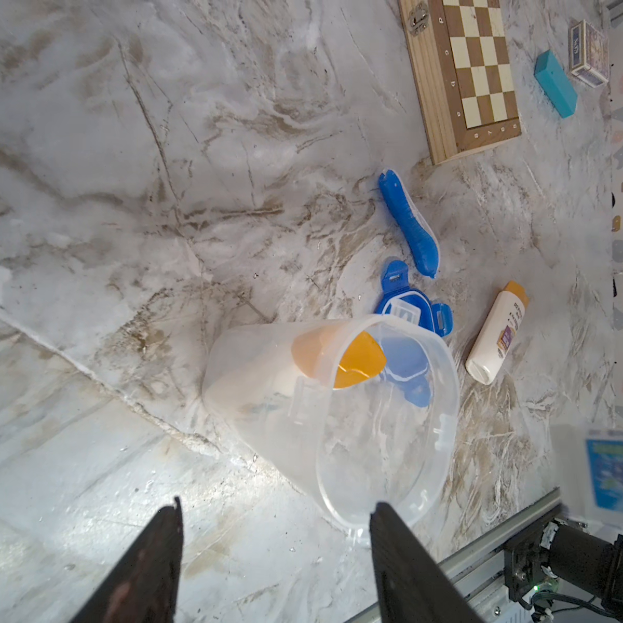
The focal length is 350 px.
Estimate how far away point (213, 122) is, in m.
0.242
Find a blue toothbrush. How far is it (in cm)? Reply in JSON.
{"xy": [408, 224], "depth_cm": 32.5}
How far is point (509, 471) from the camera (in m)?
0.437
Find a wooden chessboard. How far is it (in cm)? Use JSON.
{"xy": [466, 76], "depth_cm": 33.7}
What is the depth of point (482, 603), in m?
0.408
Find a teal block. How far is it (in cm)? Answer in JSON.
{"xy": [556, 83], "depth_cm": 46.4}
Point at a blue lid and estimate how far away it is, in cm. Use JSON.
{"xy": [408, 307], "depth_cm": 33.4}
